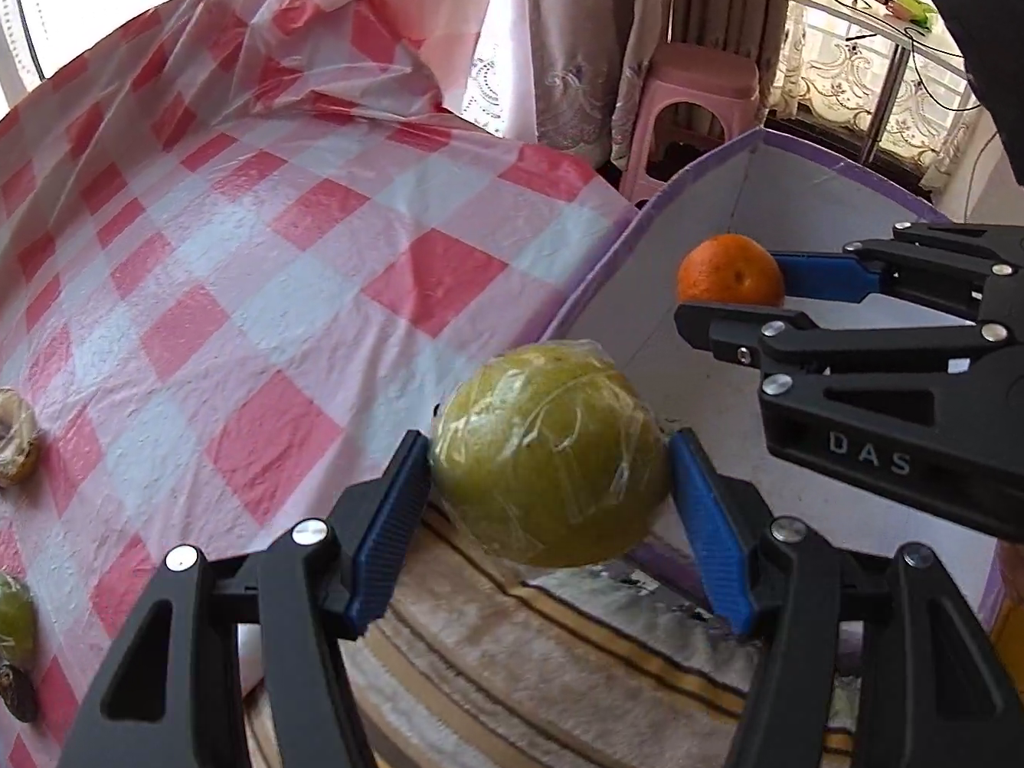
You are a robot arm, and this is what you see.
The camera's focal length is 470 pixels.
Which sits further from the lens, the green fruit located at column 547, row 455 or the pink stool located at column 717, row 82? Tell me briefly.
The pink stool is the more distant one.

Edge to edge, how wide is the green fruit located at column 547, row 455, in cm? Tell me briefly.
Best guess: 5.1 cm.

If you measured straight from the orange located at column 726, row 269 to the pink stool located at column 717, row 82 with a ruler, what would you get, in cm? Tell me briefly.
Around 100.9 cm, point to point.

